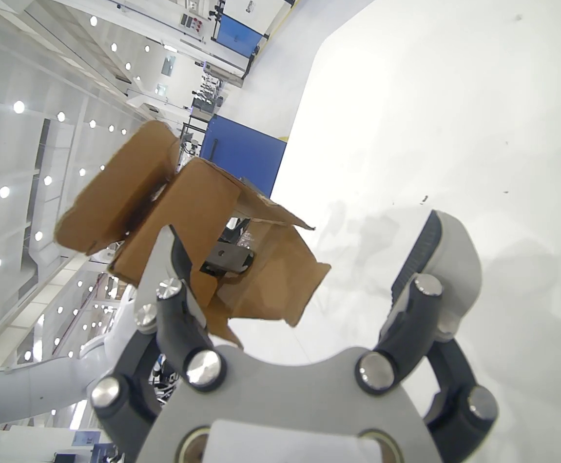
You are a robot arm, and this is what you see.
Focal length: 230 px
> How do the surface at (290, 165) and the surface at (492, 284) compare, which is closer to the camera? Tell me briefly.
The surface at (492, 284) is closer to the camera.
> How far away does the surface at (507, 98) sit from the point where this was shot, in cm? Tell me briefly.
Depth: 19.9 cm.
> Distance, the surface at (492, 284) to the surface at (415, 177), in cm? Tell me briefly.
Roughly 13.9 cm in a straight line.
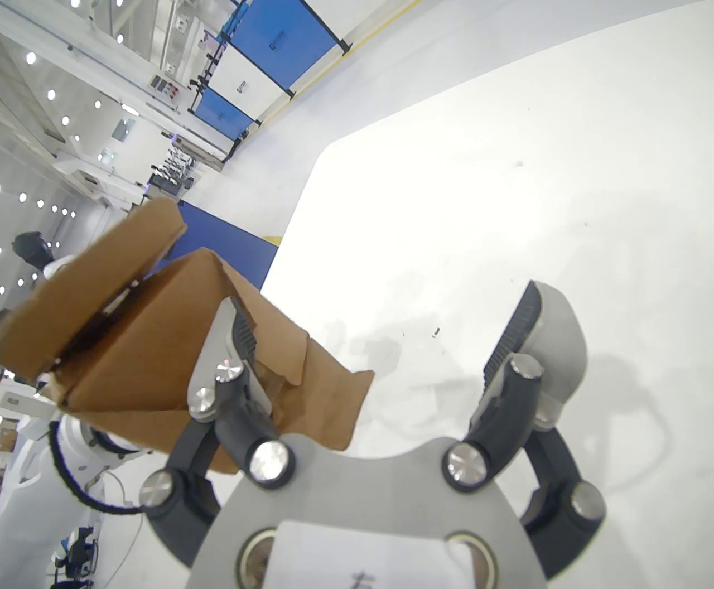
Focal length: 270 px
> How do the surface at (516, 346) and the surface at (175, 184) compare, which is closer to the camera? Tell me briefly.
The surface at (516, 346) is closer to the camera.
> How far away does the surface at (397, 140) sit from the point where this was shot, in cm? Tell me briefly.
Depth: 47.1 cm.
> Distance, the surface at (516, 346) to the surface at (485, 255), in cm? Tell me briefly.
Roughly 22.2 cm in a straight line.
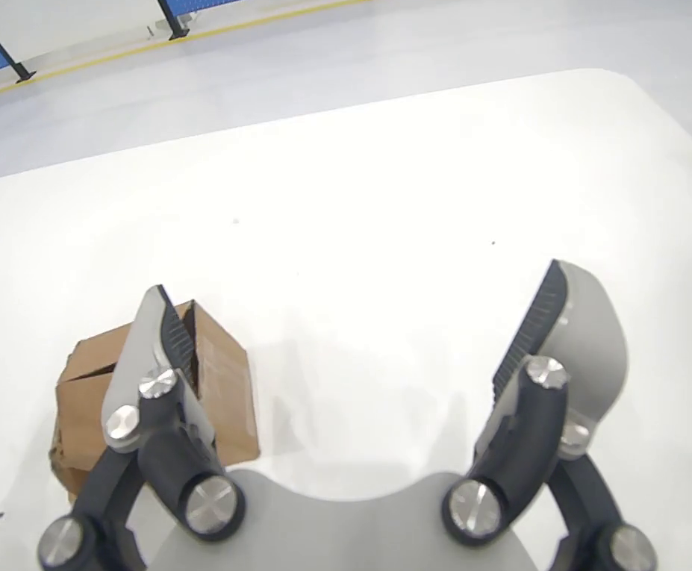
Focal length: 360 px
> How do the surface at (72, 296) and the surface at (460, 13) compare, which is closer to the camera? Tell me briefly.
The surface at (72, 296) is closer to the camera.
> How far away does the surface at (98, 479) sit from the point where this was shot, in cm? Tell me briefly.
Depth: 7.5 cm.
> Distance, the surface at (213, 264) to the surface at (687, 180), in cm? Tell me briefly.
Roughly 43.8 cm in a straight line.
